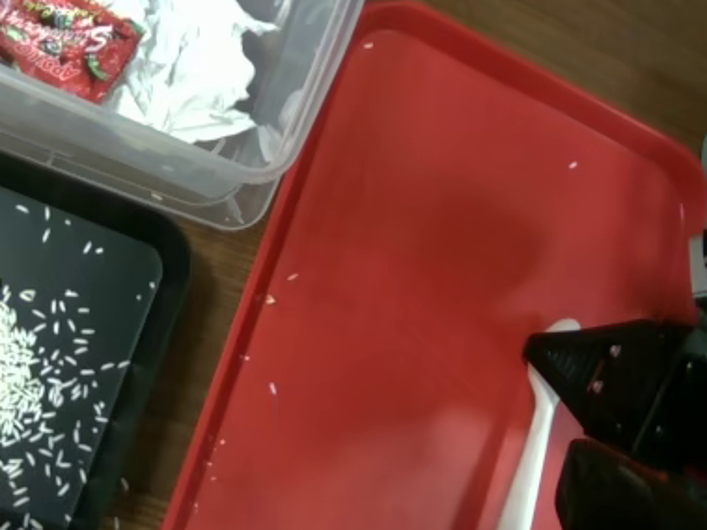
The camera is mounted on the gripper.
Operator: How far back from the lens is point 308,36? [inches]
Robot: Depth: 12.6 in.
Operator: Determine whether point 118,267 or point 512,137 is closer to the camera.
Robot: I'd say point 118,267.
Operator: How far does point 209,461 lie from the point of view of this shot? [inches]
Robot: Maybe 12.3 in.
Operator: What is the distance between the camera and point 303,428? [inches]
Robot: Around 13.2 in.
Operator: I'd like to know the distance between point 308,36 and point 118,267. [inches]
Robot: Close to 6.2 in.
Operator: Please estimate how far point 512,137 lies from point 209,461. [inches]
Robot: About 10.9 in.
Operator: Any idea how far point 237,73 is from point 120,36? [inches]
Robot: Around 2.5 in.
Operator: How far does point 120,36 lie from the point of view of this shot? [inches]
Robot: Roughly 11.5 in.
